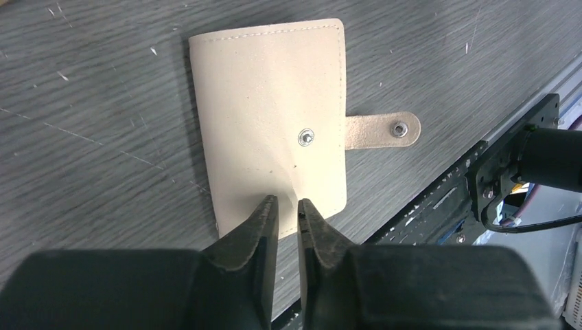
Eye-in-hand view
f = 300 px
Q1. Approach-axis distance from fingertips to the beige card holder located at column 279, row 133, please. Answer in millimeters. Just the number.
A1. 20

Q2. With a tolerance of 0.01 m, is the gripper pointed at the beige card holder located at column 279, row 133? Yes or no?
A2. no

